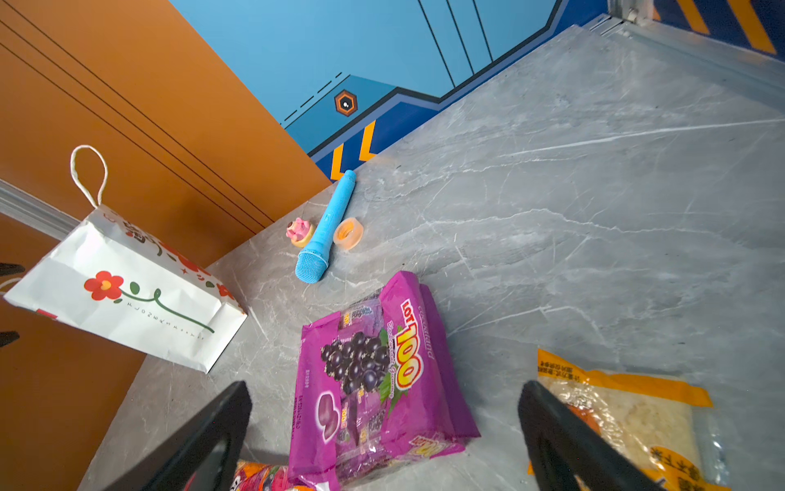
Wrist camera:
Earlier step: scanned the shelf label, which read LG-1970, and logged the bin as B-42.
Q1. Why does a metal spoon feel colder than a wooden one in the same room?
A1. Metal conducts heat away from your hand faster than wood does.

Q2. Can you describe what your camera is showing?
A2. A grey marble-patterned surface holds a purple candy bag, a white paper bag with a flower design, a blue toy microphone, an orange-edged food packet and a few small items, with orange and blue panels behind.

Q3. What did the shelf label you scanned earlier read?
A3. The shelf label read LG-1970.

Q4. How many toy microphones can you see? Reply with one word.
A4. One

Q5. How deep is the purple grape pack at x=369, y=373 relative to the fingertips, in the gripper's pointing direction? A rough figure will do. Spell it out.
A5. ten centimetres

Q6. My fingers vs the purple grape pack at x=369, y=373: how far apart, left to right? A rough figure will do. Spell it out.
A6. left one centimetre

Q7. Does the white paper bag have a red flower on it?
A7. Yes, it does.

